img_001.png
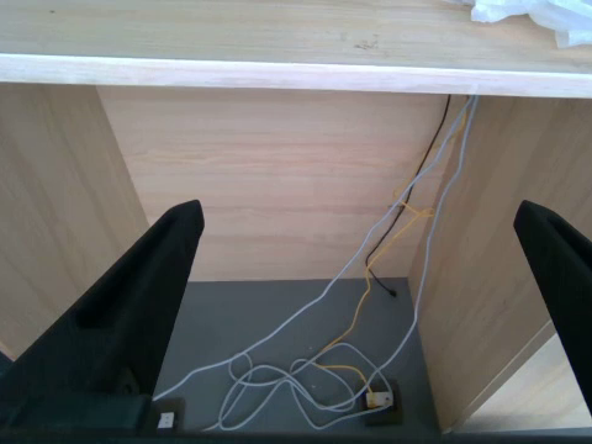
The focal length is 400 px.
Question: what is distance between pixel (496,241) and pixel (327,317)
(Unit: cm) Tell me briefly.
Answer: Best guess: 60.9 cm.

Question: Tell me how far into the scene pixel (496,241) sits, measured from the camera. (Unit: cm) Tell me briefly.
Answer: It's roughly 74.3 cm from the lens.

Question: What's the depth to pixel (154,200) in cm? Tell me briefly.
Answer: I'd estimate 106.0 cm.

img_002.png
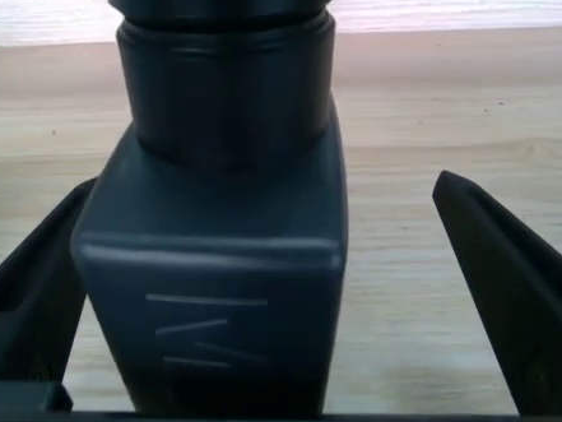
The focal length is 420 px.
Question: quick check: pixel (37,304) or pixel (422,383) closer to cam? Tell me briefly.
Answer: I'd say pixel (37,304).

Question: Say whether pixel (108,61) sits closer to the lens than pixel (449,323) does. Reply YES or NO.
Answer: NO

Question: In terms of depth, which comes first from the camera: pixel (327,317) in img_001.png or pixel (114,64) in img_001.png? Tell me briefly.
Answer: Pixel (114,64) in img_001.png is the nearer one.

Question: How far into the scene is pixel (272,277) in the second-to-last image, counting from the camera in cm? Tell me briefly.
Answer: Its depth is about 130.5 cm.

